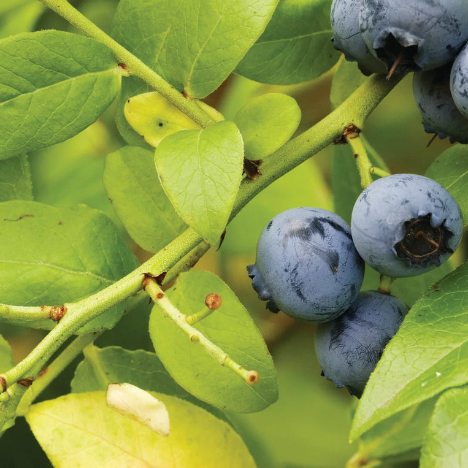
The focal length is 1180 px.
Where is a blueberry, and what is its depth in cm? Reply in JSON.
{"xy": [307, 265], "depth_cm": 13.7}
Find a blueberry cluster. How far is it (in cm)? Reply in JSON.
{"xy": [444, 53], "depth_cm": 13.9}
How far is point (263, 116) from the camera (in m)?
0.144
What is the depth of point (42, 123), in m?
0.143
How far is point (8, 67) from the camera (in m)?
0.139
